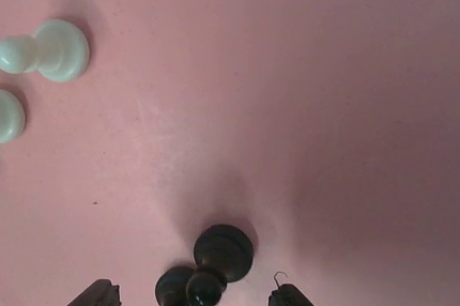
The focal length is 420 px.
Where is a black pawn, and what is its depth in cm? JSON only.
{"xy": [225, 253], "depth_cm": 10.4}
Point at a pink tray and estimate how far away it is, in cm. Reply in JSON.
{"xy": [312, 79], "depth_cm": 9.4}
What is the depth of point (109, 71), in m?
0.109
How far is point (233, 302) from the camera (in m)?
0.116
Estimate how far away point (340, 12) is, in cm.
8.8
